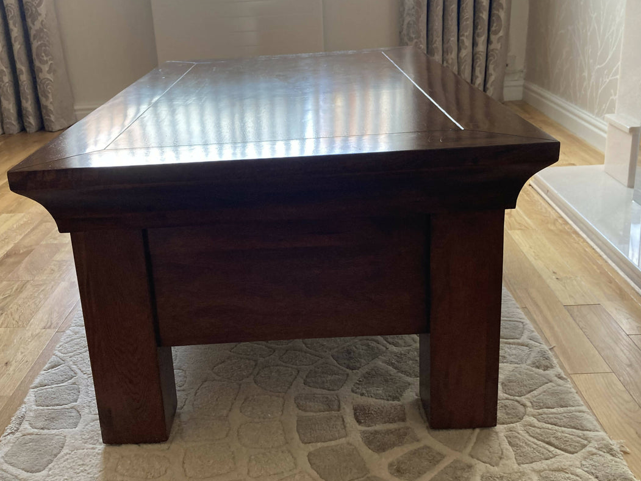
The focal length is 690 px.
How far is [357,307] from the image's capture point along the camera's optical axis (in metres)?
1.07

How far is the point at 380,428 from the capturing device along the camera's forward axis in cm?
112

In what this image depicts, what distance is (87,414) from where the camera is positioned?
120cm

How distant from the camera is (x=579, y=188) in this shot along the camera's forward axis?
2118 millimetres

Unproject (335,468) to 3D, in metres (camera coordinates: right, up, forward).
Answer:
(0.02, -0.34, 1.04)

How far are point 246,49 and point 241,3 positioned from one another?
0.70 feet

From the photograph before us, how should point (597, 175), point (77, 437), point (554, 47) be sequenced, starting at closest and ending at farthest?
point (77, 437)
point (597, 175)
point (554, 47)

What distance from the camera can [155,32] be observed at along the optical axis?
328cm

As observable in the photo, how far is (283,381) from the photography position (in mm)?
1272

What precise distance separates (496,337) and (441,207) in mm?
237

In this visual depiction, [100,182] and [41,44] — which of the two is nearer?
[100,182]

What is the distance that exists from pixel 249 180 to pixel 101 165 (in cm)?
20

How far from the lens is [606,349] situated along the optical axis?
1343 mm

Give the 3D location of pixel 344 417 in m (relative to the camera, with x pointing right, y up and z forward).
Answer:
(0.04, -0.29, 1.16)

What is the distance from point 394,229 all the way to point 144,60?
2.82 meters

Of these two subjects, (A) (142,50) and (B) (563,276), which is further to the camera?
(A) (142,50)

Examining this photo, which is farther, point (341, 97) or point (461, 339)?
point (341, 97)

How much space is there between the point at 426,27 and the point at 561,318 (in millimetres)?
2105

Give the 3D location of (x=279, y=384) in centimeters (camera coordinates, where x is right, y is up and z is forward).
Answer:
(-7, -26, 126)

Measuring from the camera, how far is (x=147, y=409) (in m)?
1.09

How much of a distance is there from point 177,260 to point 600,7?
2.20 metres

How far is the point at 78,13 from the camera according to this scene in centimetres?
339

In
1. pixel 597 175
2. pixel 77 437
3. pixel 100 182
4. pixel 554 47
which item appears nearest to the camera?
pixel 100 182
